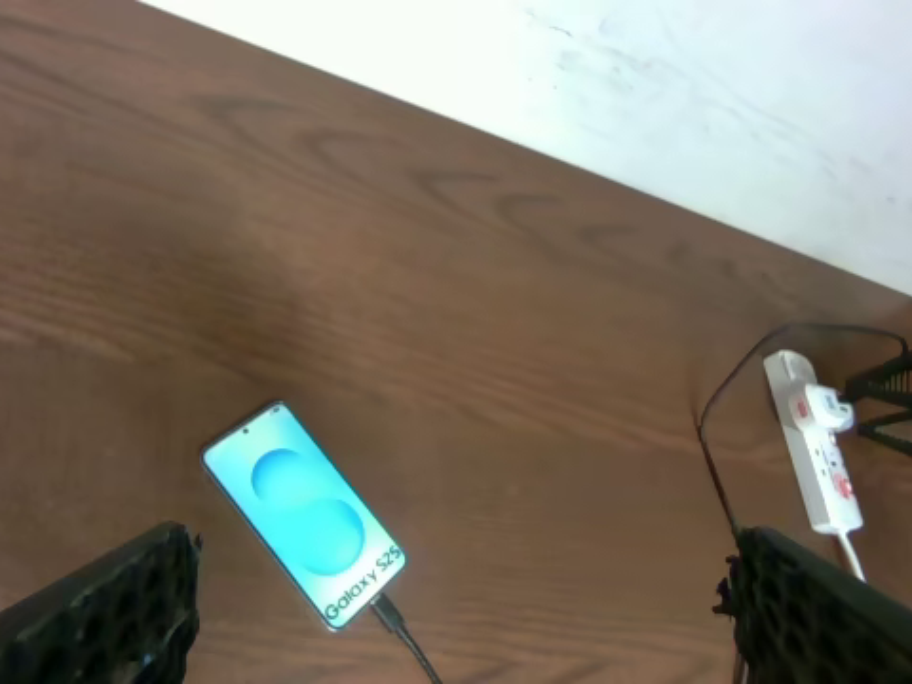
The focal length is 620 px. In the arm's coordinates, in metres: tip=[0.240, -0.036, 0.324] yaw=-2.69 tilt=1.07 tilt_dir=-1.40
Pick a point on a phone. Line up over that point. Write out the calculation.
Phone: pixel (316, 525)
Spot straight below the gripper: (195, 670)
Offset right in the picture ≈ 0.056 m
Offset up in the picture ≈ 0.087 m
Picture right, in the arm's axes = (cos(yaw), sin(yaw)) = (cos(-2.69), sin(-2.69)) = (-0.900, -0.436)
Picture up, in the arm's axes = (-sin(yaw), cos(yaw)) = (0.436, -0.900)
Move = offset right · picture right + offset up · picture up = 0.056 · (-0.900, -0.436) + 0.087 · (0.436, -0.900) = (-0.012, -0.103) m
Target = tip + move = (0.240, -0.036) + (-0.012, -0.103) = (0.228, -0.139) m
Distance to move = √((-0.012)² + (-0.103)²) = 0.104 m
Lined up already (within 0.02 m)? 0.104 ≥ 0.02, so no
